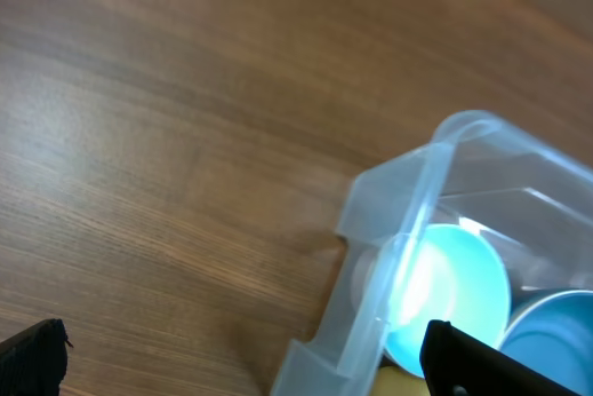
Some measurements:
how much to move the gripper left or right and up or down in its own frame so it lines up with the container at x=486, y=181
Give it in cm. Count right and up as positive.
18.5, -3.5
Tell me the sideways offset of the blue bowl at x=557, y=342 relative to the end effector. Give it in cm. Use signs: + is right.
29.8
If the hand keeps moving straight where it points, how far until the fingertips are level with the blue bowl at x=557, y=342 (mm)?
189
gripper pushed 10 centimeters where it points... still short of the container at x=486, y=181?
yes
